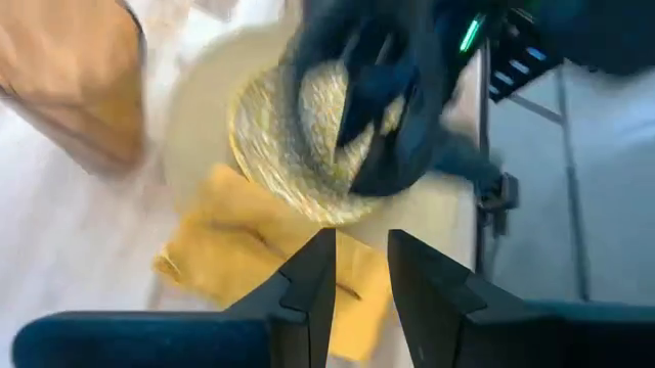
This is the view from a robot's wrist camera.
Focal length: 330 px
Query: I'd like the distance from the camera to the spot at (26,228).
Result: 27.8 centimeters
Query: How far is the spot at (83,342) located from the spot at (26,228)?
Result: 33.6 centimeters
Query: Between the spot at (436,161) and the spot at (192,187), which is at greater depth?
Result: the spot at (192,187)
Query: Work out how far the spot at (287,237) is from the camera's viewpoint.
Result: 35.5 centimeters
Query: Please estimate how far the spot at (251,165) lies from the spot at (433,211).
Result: 25.3 centimeters
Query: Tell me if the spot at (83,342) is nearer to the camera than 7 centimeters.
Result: yep
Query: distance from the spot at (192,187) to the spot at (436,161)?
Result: 26.1 centimeters
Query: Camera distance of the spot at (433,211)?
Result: 45.6 centimeters
